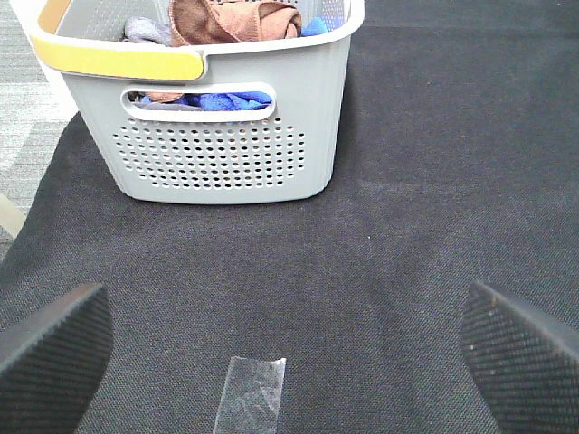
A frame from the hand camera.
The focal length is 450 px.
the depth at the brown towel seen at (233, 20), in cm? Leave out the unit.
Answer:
54.1
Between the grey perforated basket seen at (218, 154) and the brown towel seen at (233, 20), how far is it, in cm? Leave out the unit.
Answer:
21.8
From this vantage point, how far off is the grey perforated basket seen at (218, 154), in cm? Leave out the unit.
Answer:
40.8
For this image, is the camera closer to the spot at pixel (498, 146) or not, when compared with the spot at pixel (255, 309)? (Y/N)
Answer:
N
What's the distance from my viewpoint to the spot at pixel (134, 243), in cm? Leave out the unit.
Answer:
44.4
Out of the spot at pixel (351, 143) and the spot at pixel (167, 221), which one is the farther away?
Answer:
spot at pixel (351, 143)
